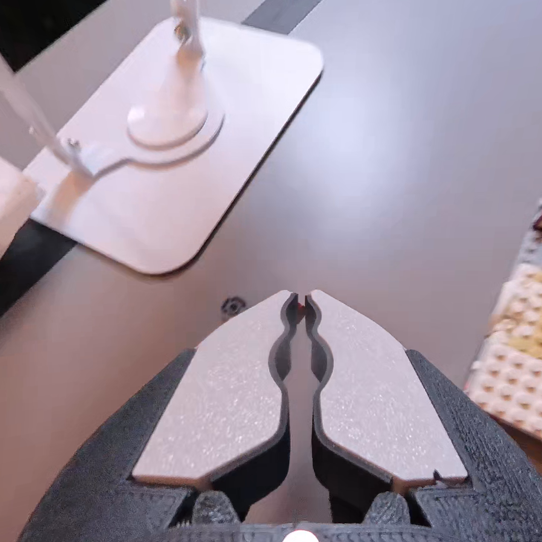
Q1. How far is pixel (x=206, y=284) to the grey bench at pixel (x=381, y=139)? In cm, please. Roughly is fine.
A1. About 16 cm.

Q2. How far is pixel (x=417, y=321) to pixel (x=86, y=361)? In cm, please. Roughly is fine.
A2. About 20 cm.

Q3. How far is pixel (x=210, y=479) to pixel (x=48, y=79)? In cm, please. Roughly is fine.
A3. About 40 cm.

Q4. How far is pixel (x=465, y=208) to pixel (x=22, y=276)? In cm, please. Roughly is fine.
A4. About 30 cm.

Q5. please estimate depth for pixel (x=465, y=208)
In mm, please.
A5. About 211 mm.

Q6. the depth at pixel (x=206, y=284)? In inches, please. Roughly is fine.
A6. About 9 in.

